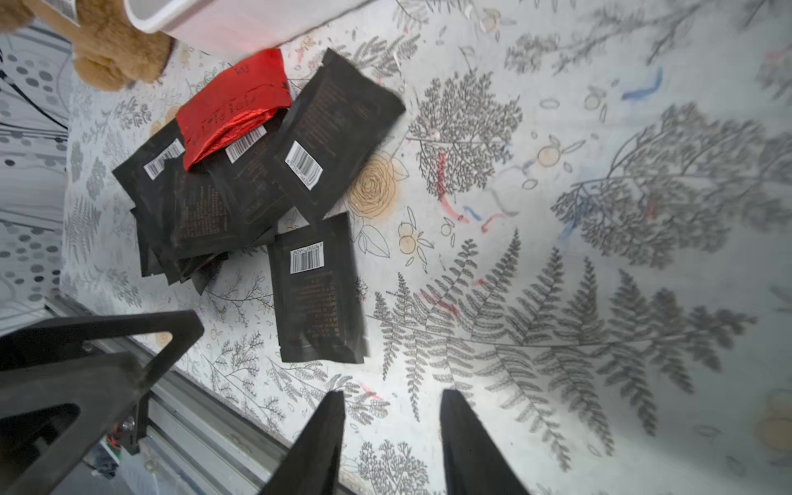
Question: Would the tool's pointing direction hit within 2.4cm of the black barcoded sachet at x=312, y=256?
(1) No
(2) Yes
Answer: 1

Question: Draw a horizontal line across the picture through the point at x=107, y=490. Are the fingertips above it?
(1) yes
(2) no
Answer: 1

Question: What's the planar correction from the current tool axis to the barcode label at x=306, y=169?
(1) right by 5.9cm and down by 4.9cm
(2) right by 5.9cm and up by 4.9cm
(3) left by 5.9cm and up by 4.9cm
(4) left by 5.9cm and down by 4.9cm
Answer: 3

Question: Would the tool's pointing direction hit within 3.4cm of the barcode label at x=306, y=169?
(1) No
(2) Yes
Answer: 1

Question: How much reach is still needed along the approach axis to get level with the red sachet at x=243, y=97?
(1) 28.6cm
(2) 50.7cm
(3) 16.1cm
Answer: 3

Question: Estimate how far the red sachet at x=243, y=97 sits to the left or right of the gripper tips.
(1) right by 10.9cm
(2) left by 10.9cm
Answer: 2

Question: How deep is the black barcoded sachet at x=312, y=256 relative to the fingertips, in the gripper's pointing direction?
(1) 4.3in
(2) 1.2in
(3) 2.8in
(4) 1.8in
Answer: 1

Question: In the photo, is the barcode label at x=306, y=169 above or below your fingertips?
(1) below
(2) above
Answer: 2

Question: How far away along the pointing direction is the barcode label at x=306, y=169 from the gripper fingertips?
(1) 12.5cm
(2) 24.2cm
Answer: 1

